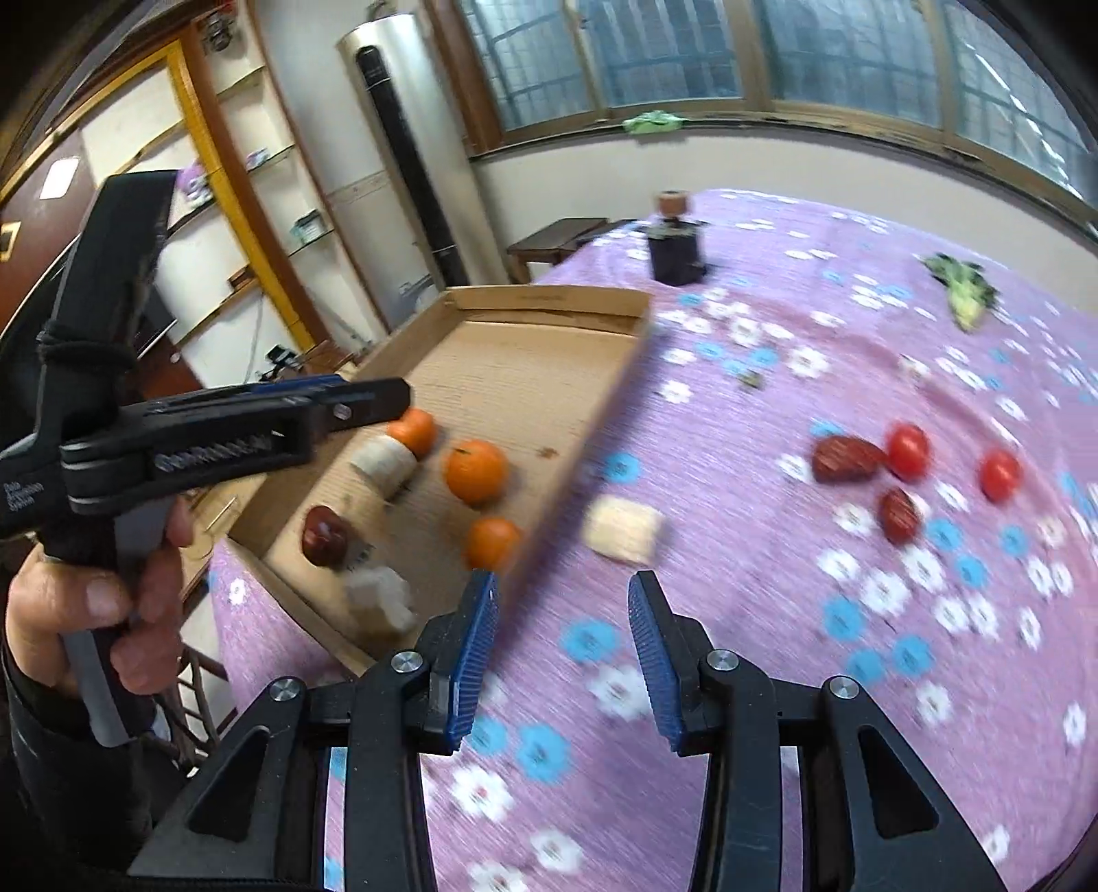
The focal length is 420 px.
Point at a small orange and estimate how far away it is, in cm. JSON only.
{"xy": [493, 537], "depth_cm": 19.0}
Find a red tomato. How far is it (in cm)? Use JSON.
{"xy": [909, 447], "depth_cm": 16.7}
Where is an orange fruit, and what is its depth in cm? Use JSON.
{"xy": [413, 429], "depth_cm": 26.2}
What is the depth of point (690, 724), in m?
0.07
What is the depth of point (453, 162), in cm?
145.7
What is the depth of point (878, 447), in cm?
18.0
